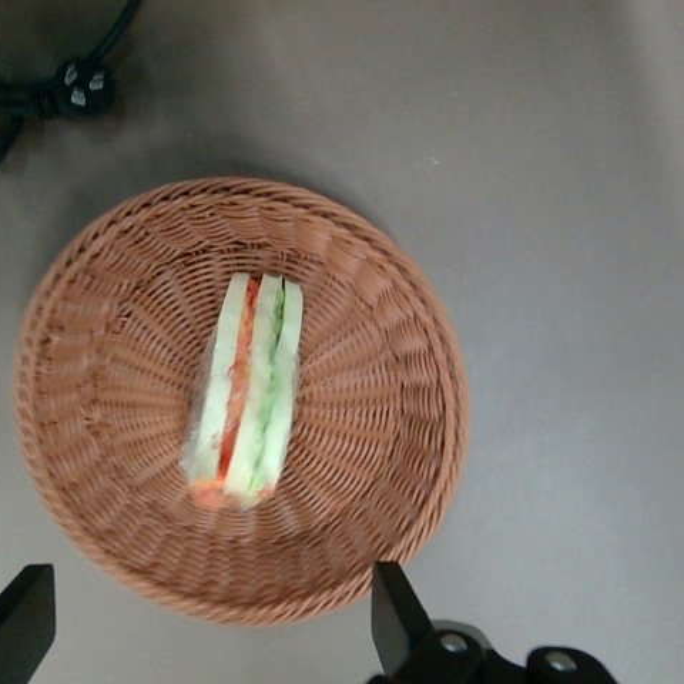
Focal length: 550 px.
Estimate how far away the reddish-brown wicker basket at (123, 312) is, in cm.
35.0
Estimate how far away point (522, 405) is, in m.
0.380
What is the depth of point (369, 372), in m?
0.373
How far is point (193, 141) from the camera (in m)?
0.369
